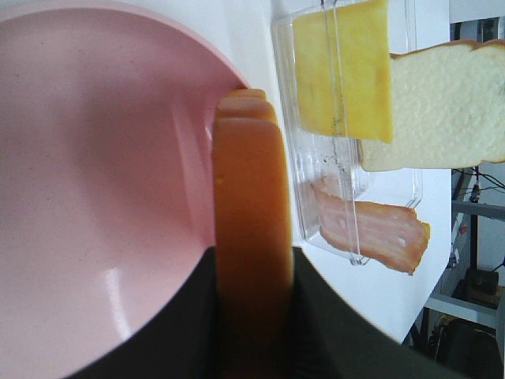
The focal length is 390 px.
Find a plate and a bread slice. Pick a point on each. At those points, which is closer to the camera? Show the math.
Plate: pixel (111, 88), depth ≈ 17.8 cm
Bread slice: pixel (447, 86), depth ≈ 30.9 cm
Compare the depths: 17.8 < 30.9
Closer: plate
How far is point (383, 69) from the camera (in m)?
0.219
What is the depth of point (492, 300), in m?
3.405
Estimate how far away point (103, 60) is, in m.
0.170
